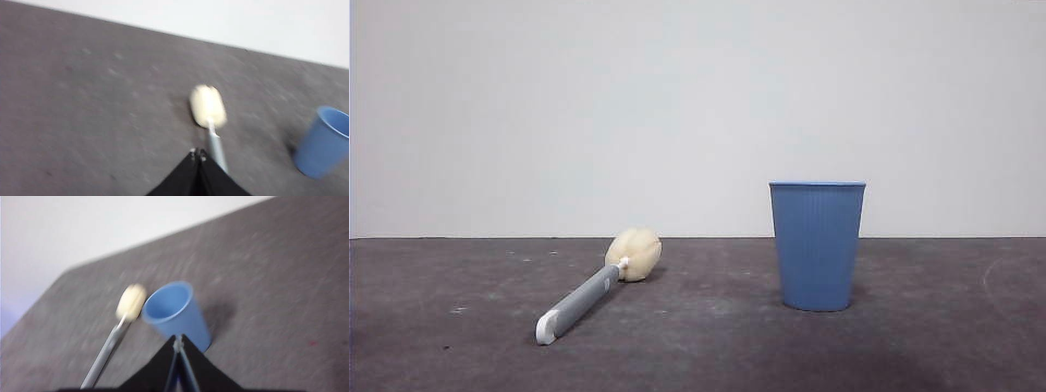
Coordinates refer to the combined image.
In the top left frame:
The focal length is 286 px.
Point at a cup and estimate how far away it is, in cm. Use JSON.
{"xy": [329, 141], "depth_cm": 44.2}
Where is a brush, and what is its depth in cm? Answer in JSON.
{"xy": [210, 115], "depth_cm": 48.3}
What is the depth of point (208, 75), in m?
0.677
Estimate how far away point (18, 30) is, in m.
0.562
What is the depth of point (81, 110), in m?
0.439
